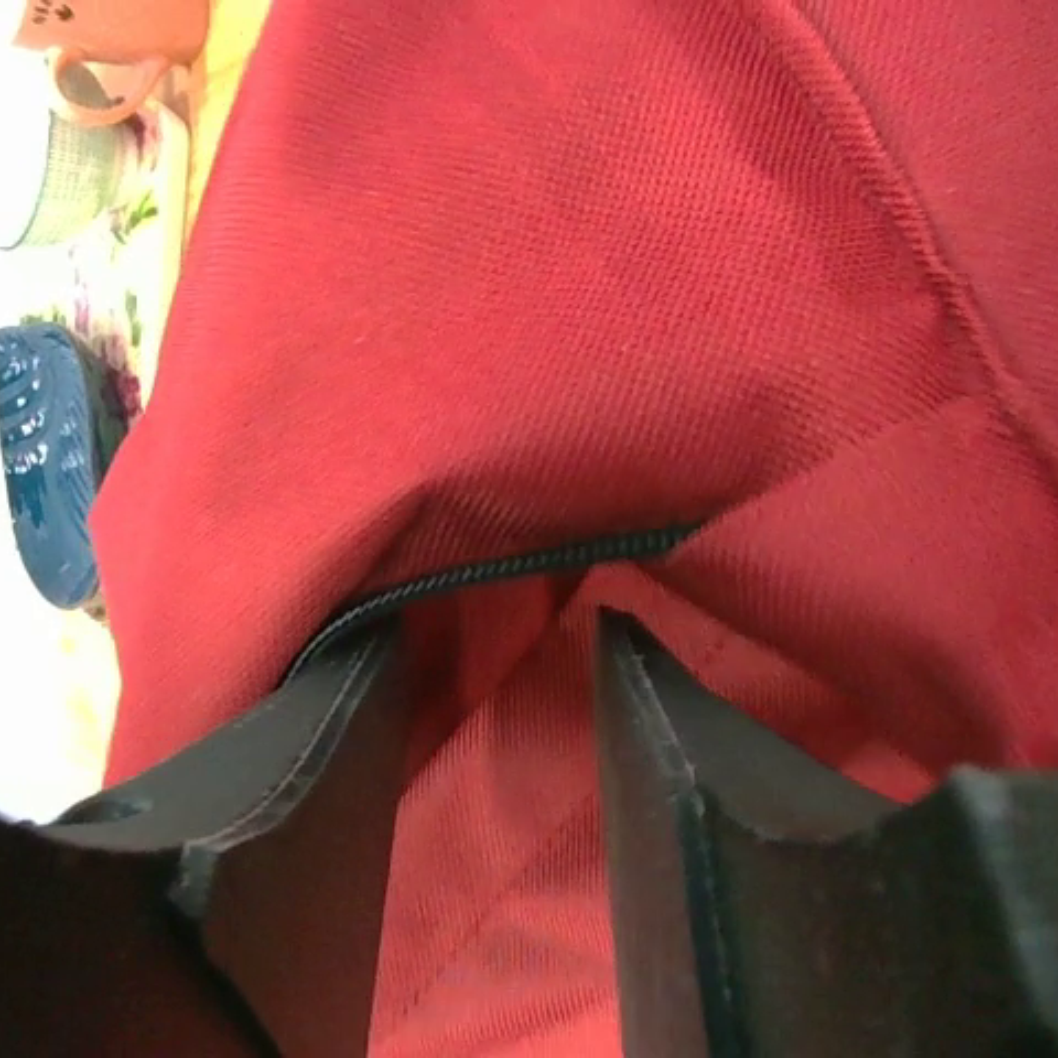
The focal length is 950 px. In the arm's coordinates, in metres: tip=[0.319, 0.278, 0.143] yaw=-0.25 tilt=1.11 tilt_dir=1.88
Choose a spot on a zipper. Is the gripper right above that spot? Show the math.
Zipper: at (499, 574)
Going straight down, the gripper lands at: (459, 637)
Error right in the image ≈ 0.023 m
Error up in the image ≈ 0.011 m
Image right, in the arm's axes = (cos(yaw), sin(yaw)) = (cos(-0.25), sin(-0.25)) = (0.969, -0.247)
Image up, in the arm's axes = (-sin(yaw), cos(yaw)) = (0.247, 0.969)
Move = error right * image right + error up * image up = 0.023 * (0.969, -0.247) + 0.011 * (0.247, 0.969) = (0.025, 0.005) m
Target = tip + move = (0.319, 0.278) + (0.025, 0.005) = (0.344, 0.283) m
Length of the move = sqrt(0.025^2 + 0.005^2) = 0.025 m
Lined up (within 0.02 m)? 0.025 >= 0.02, so no
